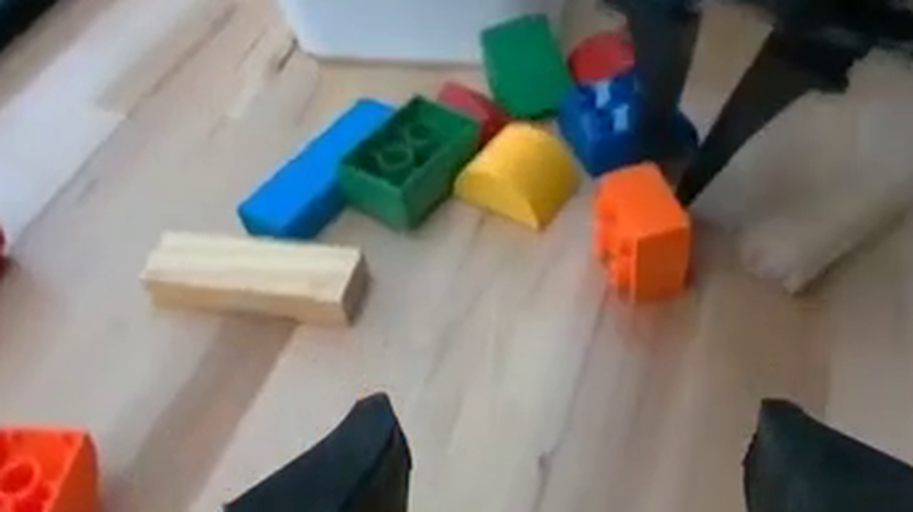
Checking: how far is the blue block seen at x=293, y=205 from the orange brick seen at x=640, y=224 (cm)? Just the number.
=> 12.8
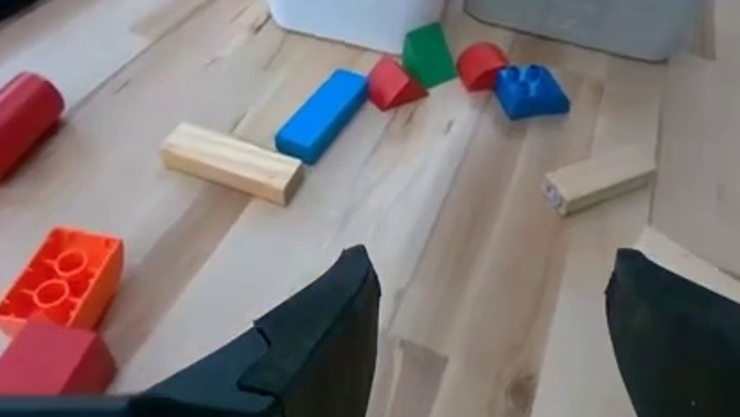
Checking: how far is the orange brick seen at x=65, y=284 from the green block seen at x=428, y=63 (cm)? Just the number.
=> 25.4
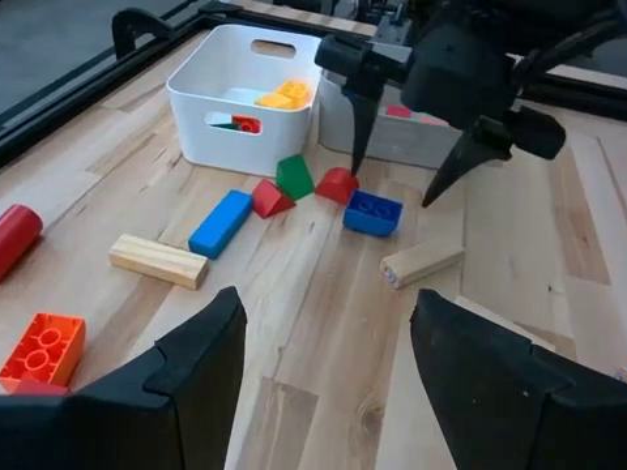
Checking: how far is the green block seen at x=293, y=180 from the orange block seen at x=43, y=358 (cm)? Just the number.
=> 25.8
